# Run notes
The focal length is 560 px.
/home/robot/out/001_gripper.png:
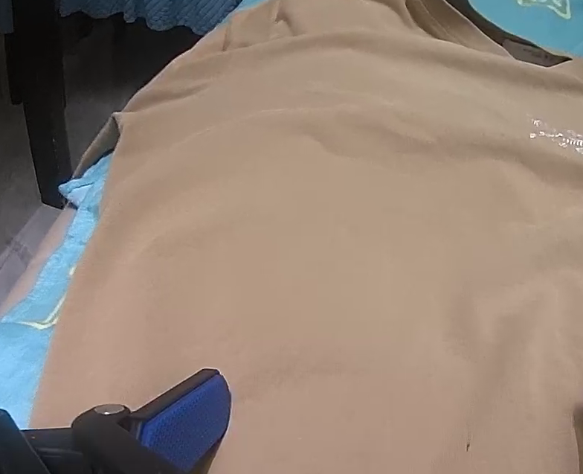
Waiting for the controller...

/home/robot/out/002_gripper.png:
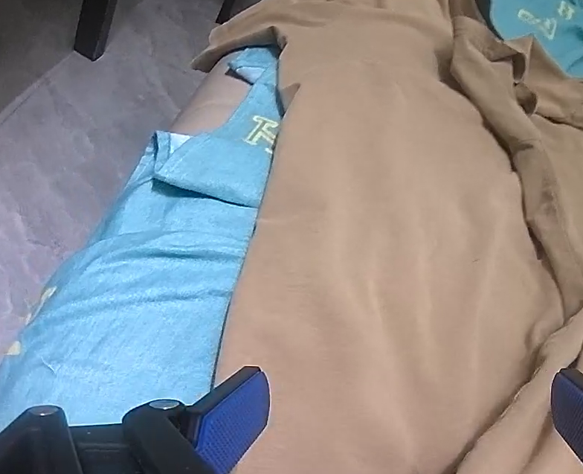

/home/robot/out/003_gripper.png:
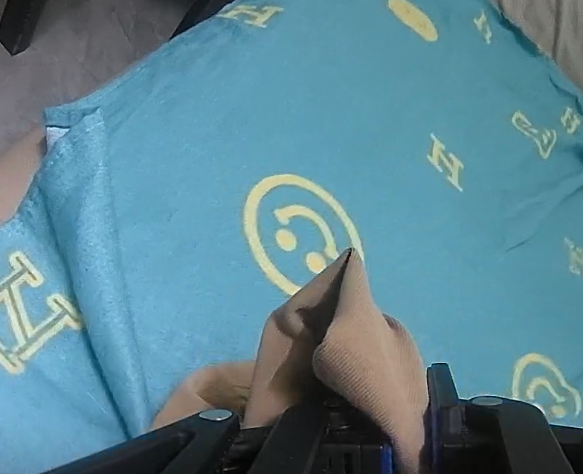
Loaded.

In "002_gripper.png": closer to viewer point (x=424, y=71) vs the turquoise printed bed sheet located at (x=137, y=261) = turquoise printed bed sheet located at (x=137, y=261)
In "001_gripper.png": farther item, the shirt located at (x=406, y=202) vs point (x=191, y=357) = shirt located at (x=406, y=202)
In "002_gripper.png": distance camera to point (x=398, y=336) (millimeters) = 276
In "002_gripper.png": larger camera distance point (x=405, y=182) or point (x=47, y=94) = point (x=47, y=94)
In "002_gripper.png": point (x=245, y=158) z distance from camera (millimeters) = 322
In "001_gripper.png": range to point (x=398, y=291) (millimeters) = 188
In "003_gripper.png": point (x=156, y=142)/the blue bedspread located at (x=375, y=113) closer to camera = point (x=156, y=142)
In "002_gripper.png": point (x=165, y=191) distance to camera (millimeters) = 302
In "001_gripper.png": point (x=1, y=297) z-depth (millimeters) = 688
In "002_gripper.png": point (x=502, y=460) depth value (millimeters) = 231
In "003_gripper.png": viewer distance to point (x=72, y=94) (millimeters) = 764
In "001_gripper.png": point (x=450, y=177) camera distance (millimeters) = 238
